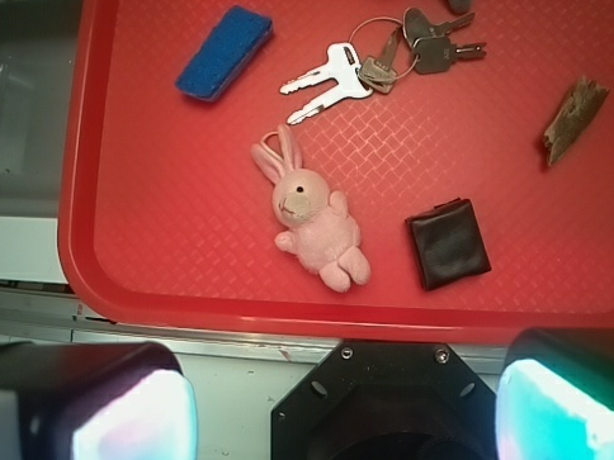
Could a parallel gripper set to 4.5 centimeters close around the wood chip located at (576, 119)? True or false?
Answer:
True
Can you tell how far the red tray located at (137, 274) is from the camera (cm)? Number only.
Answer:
29.1
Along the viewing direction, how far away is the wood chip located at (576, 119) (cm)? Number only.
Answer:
27.9
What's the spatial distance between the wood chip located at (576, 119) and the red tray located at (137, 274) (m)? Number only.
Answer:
0.323
